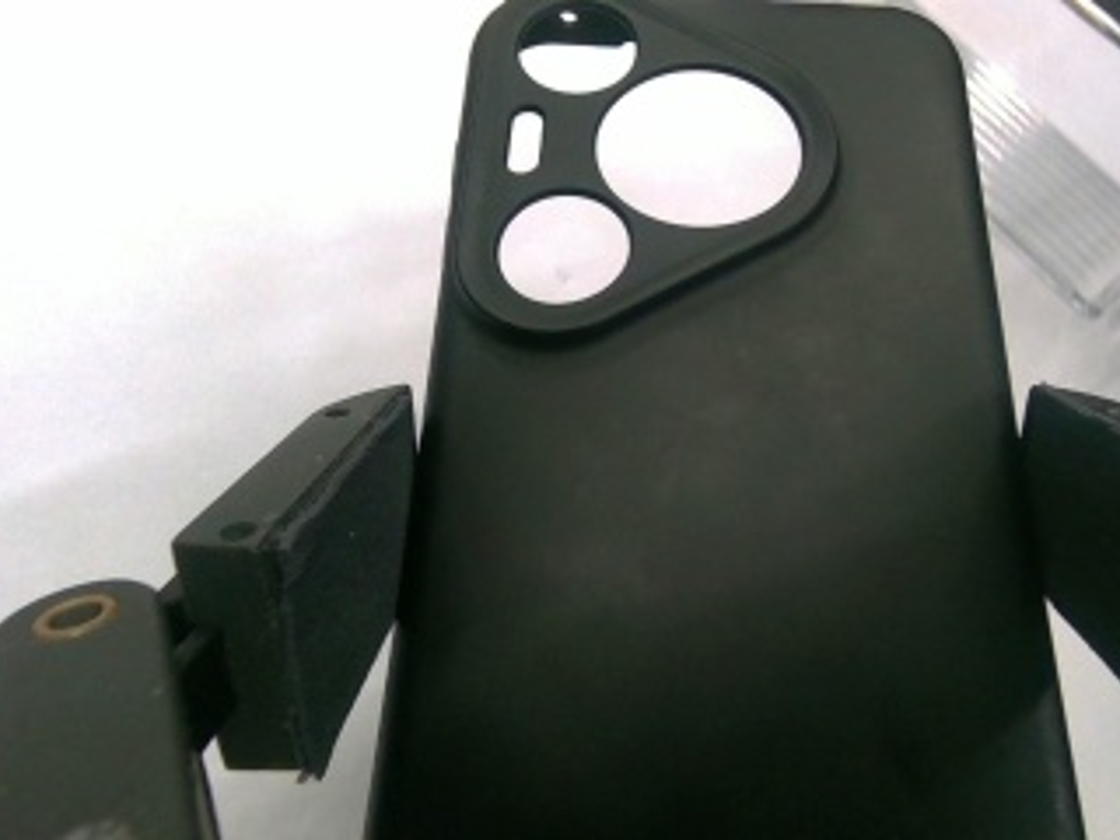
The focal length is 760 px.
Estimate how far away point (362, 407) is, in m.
0.088
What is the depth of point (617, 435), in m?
0.093
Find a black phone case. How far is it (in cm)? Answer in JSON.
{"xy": [722, 638], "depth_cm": 8.4}
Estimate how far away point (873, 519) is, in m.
0.088
